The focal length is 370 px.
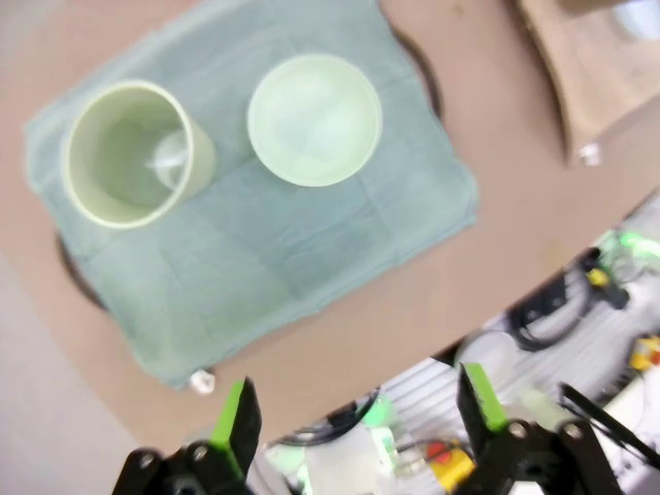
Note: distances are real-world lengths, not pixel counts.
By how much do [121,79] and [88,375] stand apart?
34.3 cm

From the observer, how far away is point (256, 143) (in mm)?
311

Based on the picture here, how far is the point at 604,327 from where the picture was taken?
0.679 metres

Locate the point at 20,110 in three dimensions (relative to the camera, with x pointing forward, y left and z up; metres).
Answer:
(0.299, 0.352, 0.162)

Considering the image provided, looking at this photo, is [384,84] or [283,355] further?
[283,355]

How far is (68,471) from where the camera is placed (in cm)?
107.2

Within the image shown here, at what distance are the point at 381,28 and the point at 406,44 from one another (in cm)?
3.2

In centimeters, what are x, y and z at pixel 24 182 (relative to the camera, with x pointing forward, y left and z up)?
(31.8, 34.5, 8.1)

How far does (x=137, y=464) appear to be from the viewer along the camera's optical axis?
0.081 m

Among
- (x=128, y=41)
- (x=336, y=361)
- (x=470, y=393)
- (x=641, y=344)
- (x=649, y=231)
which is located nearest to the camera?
(x=470, y=393)

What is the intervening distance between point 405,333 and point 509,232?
0.176 metres

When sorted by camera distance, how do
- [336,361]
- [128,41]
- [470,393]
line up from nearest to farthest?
[470,393]
[128,41]
[336,361]

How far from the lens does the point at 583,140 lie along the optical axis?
1.262 ft

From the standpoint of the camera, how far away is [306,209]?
372 mm

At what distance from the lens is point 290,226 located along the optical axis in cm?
37.4

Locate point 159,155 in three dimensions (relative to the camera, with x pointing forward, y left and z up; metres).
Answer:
(0.339, 0.169, 0.098)

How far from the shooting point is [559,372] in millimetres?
683

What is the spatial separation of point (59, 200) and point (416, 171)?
37.8 cm

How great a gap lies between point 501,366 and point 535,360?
153 mm

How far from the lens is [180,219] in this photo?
35.5cm

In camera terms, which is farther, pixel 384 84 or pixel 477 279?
pixel 477 279

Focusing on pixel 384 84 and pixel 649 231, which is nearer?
pixel 384 84

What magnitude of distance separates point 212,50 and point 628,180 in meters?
0.588
